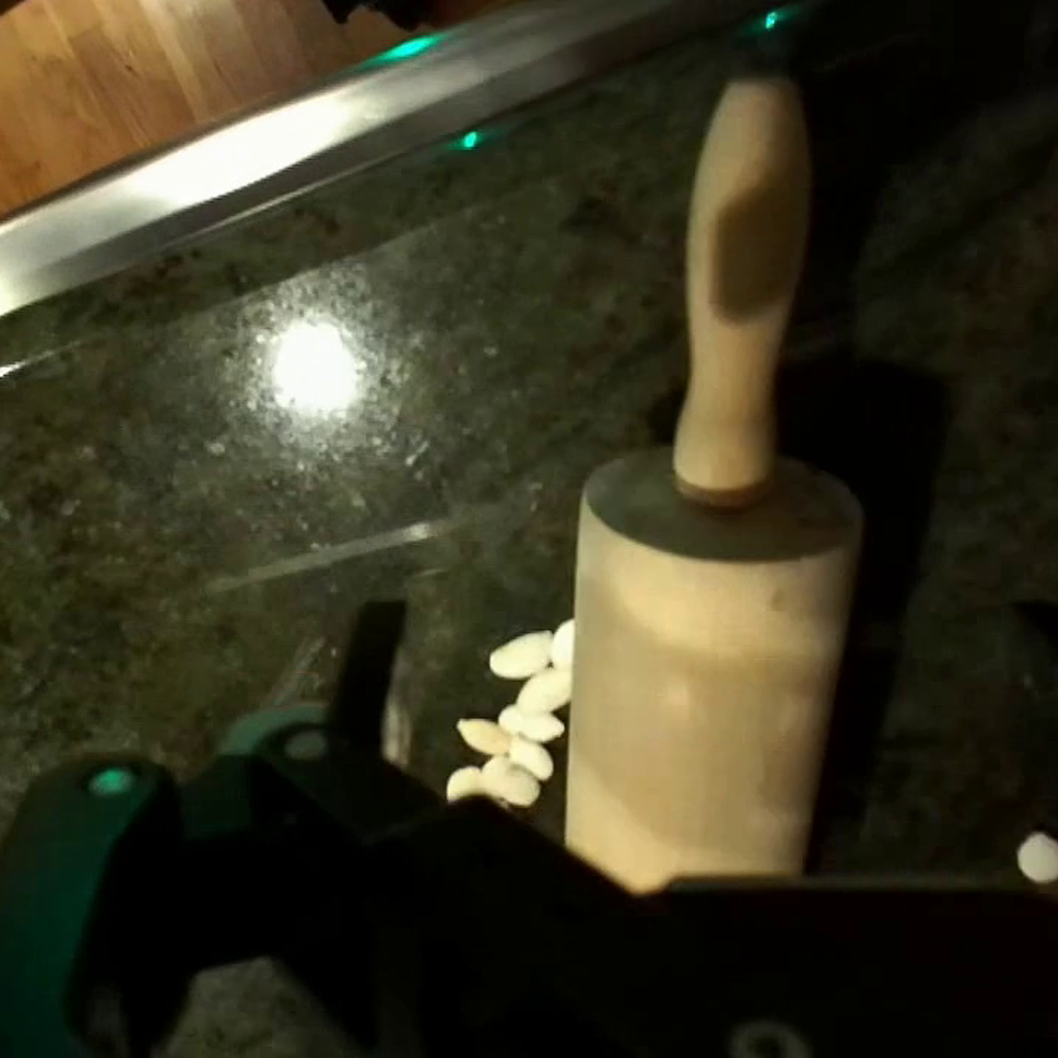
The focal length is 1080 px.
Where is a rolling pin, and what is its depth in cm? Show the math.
Location: (722, 526)
Edge pixels: (593, 474), (849, 493)
Size in the image = sqrt((849 - 593)^2 + (493 - 474)^2) = 257 px
Real size ≈ 5.6 cm
Depth = focal length * real size / size in the image = 1080 * 5.6 / 257 = 23.5 cm
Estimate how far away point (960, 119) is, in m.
0.230
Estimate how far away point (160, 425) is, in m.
0.307
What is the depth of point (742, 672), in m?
0.223
